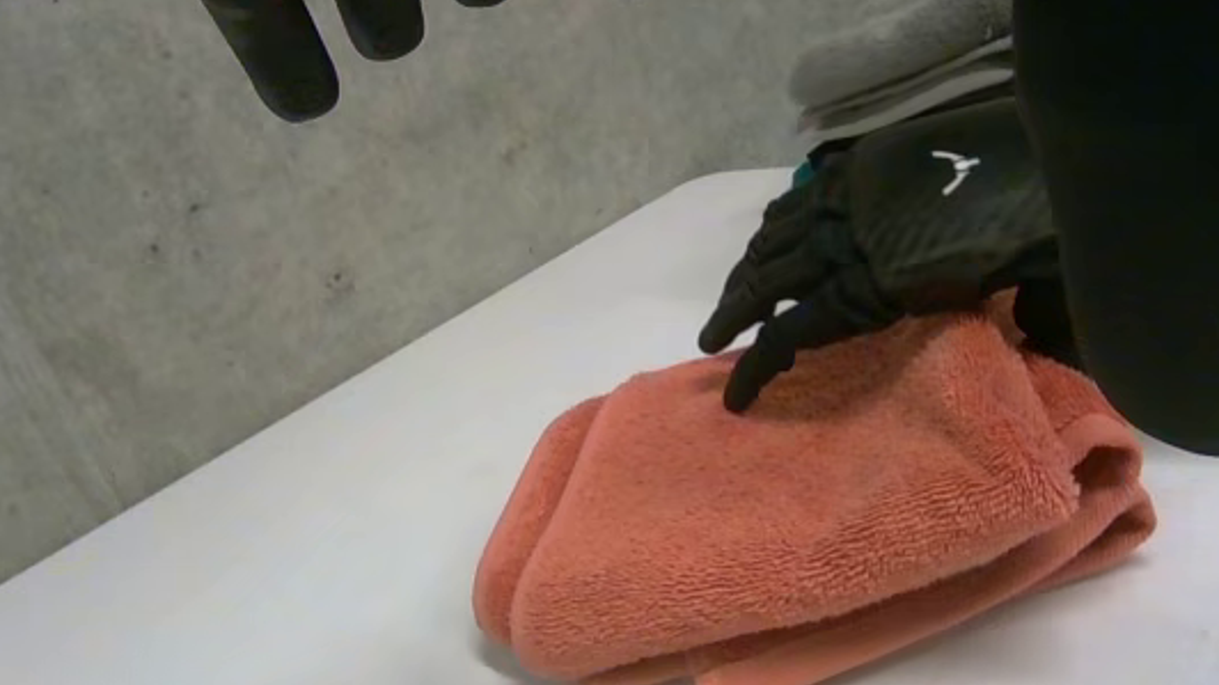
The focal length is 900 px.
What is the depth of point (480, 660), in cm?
35.2
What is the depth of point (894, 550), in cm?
27.0
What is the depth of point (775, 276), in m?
0.35
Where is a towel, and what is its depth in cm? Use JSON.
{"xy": [832, 507], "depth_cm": 28.8}
